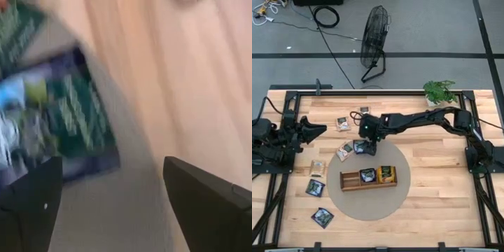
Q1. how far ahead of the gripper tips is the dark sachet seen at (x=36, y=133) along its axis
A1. Roughly 0.5 inches

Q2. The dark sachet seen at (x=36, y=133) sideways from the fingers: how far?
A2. 1.6 inches to the left

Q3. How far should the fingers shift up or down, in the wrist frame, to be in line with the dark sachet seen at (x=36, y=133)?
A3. 0.4 inches up

